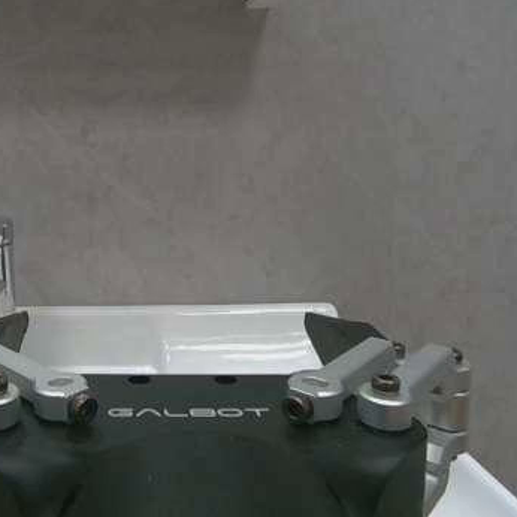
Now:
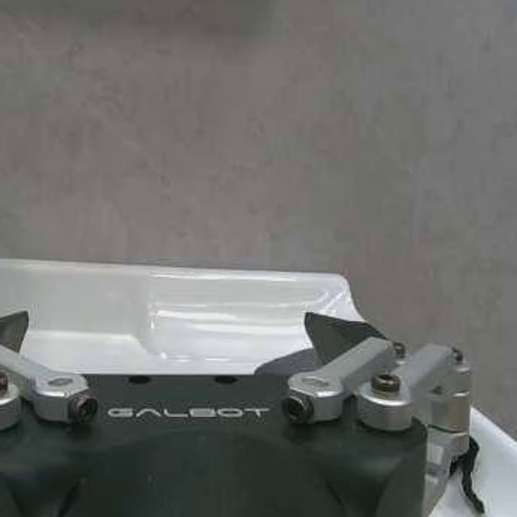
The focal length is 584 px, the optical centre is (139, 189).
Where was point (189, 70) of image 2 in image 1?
[184, 138]
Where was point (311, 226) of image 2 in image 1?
[301, 262]
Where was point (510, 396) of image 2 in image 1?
[498, 402]
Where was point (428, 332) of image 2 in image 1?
[415, 348]
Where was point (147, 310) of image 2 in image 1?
[162, 343]
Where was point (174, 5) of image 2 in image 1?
[167, 84]
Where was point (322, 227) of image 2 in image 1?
[311, 262]
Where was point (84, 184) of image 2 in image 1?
[102, 239]
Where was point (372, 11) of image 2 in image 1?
[340, 74]
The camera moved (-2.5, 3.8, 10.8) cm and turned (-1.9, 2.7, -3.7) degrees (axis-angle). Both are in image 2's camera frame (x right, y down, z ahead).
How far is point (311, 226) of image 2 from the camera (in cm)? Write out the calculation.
In image 1: (301, 262)
Lens distortion: small
With the camera's turn undone = (301, 262) rotated by (1.9, -2.7, 3.7) degrees = (267, 251)
Shift in x = 267 - 311 = -44 px
Pixels from centre = 267 - 139 = 128 px
Depth = (focal length * move right - pixels from centre * move ahead) / shift = (584 * (-2.5) - 128 * 10.8) / (-44) = (-1460 - 1382.4) / (-44) = -2842.4 / (-44) = 64.6 cm
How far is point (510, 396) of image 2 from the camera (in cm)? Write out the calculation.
In image 1: (498, 402)
Lens distortion: too large to triangulate
Depth by eye ≈ 71.1 cm
